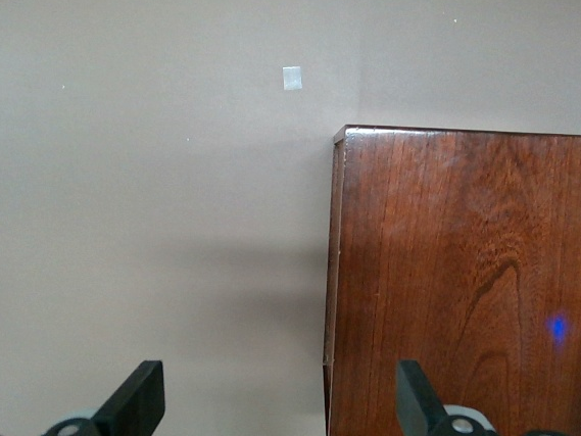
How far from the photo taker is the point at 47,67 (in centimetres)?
54.6

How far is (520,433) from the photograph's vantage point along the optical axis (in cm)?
37.5

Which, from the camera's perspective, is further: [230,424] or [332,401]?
[230,424]

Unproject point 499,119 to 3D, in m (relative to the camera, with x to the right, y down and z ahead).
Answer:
(0.286, -0.134, 0.528)

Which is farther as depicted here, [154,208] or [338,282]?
[154,208]

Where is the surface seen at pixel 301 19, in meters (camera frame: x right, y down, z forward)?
(0.015, -0.262, 0.521)

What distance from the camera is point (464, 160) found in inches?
13.29

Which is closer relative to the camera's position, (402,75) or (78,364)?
(402,75)

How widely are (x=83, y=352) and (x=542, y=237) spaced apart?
629 mm

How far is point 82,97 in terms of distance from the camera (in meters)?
0.549

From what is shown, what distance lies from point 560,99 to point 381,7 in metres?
0.273

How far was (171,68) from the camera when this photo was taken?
0.538 meters

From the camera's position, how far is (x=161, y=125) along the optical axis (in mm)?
550

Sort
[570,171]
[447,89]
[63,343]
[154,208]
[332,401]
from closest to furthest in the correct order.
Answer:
1. [570,171]
2. [332,401]
3. [447,89]
4. [154,208]
5. [63,343]

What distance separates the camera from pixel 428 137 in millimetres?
336

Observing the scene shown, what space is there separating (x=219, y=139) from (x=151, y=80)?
11.9 centimetres

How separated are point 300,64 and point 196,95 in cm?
14.7

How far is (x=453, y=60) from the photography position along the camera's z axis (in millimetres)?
520

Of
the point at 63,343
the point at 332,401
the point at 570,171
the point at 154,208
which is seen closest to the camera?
the point at 570,171

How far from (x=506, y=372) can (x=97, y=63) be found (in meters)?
0.612

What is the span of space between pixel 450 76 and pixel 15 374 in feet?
2.538

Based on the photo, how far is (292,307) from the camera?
58.1 cm

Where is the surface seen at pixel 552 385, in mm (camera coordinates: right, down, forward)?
(251, 161, 366)
